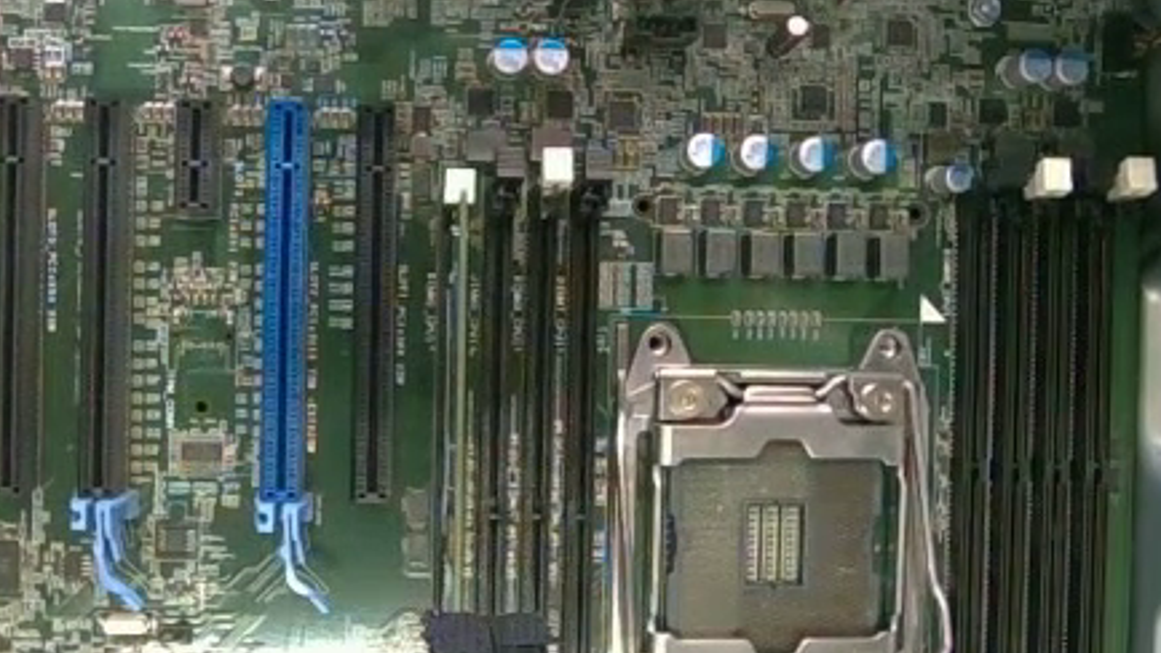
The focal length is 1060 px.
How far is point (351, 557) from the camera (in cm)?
24.8
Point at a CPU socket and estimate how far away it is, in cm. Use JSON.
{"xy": [771, 507], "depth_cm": 24.9}
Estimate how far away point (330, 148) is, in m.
0.247
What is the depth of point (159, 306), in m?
0.246
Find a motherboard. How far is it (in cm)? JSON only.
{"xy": [271, 298], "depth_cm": 24.0}
